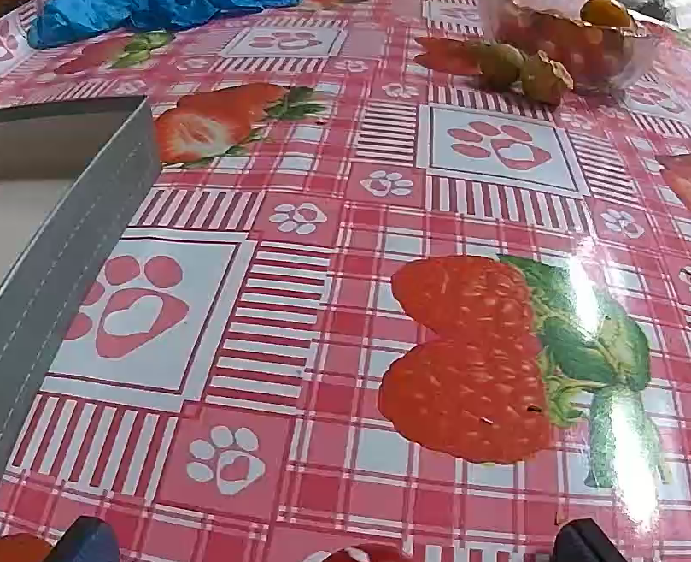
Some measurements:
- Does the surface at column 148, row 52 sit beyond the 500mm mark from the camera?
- No.
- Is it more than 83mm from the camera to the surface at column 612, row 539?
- Yes.
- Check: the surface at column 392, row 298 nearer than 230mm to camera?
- Yes.
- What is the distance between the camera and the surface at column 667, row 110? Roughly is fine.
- It's roughly 300mm from the lens.
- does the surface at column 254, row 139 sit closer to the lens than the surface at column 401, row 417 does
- No.
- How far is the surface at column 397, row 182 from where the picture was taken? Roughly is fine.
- The camera is 207mm from the surface at column 397, row 182.
